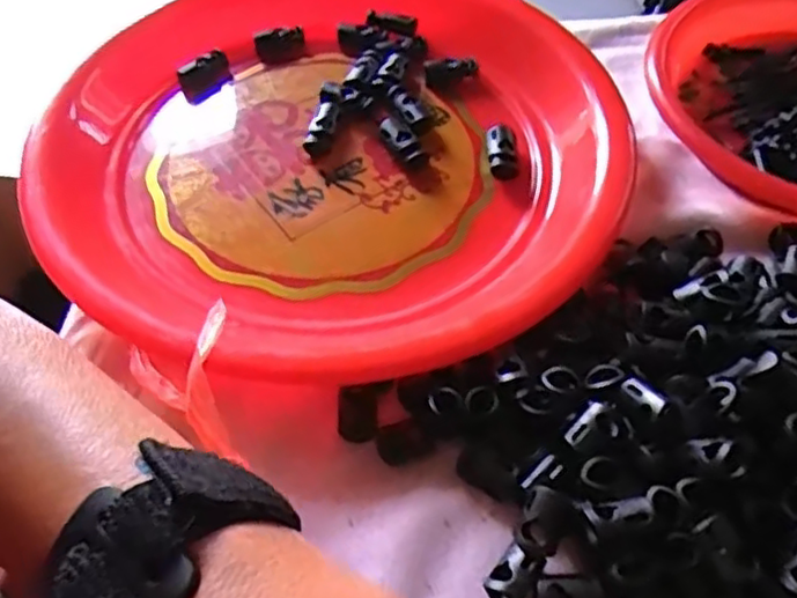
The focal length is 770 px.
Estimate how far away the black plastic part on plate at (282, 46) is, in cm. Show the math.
Endpoints: (254, 45), (305, 45)
True size ≈ 2.8 cm
Size in pixels = 305 - 254 = 51 px
Distance from the camera = focal length · true size / size in pixels = 770 · 2.8 / 51 = 42.3 cm
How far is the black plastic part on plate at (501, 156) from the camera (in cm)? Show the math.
Endpoints: (498, 124), (506, 181)
True size ≈ 2.6 cm
Size in pixels = √((506 - 498)² + (181 - 124)²) = 58 px
Distance from the camera = focal length · true size / size in pixels = 770 · 2.6 / 58 = 34.5 cm
